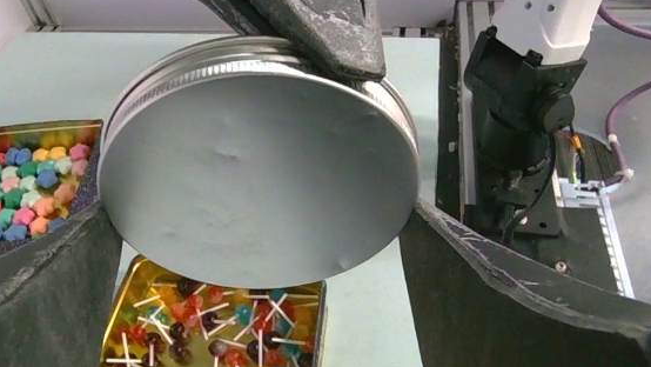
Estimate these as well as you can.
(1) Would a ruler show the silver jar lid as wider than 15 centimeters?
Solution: Nope
